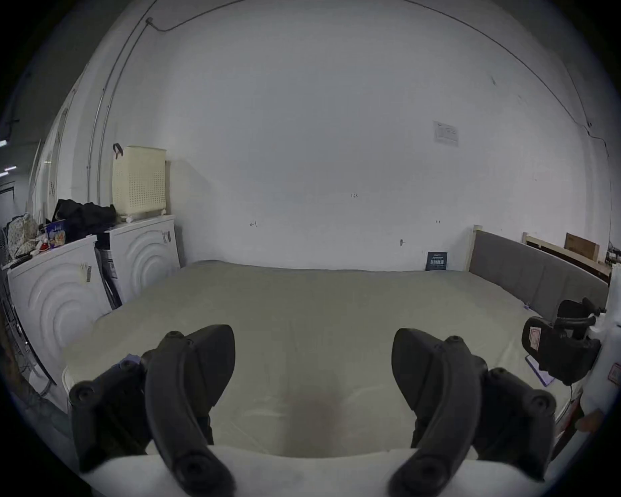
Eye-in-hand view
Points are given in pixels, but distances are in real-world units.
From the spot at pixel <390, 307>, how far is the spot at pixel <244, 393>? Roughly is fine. 0.64 meters.
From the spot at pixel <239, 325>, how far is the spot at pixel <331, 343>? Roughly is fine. 0.32 meters.
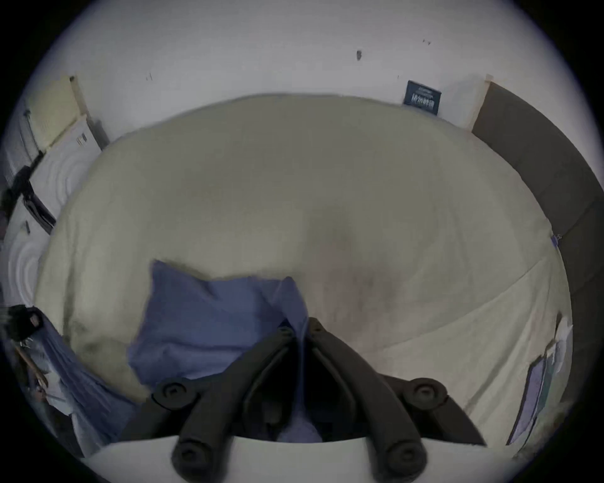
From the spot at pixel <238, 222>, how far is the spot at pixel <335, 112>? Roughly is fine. 0.41 meters.
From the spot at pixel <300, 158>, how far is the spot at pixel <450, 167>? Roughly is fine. 0.30 meters.
